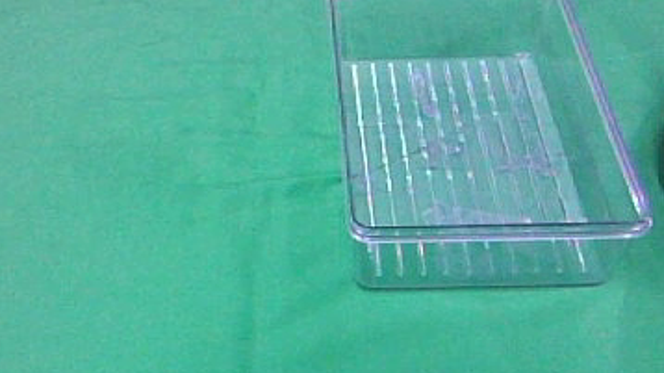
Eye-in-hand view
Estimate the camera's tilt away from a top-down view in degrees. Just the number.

43

